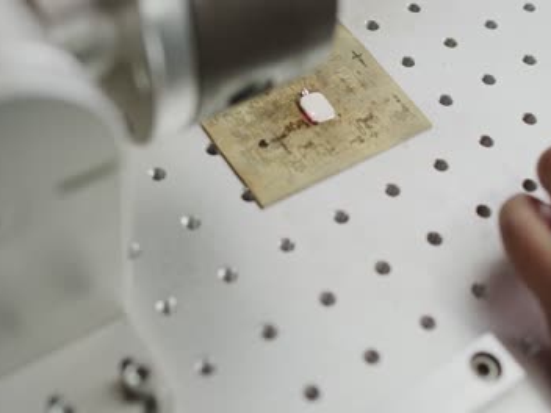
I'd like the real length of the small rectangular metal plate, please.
It's 3.3 inches long.

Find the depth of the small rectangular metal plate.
24.0 inches or so.

